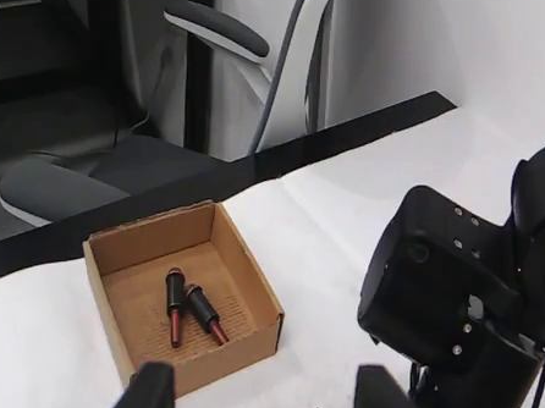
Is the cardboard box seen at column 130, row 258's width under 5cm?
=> No.
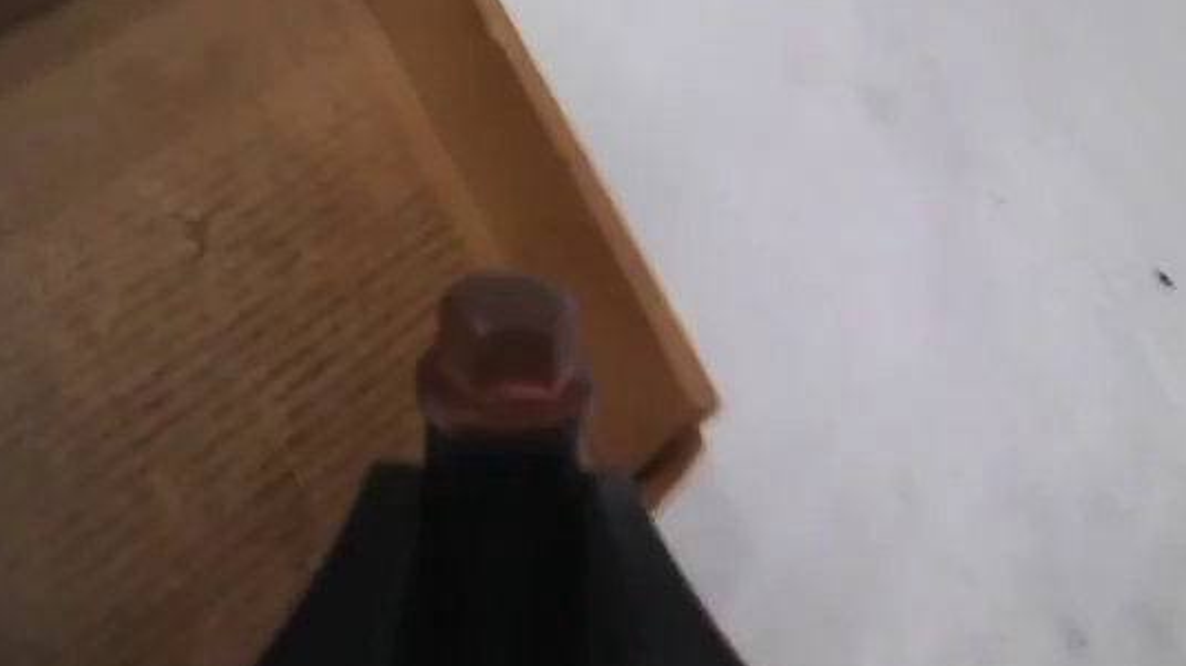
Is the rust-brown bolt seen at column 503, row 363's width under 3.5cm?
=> Yes.
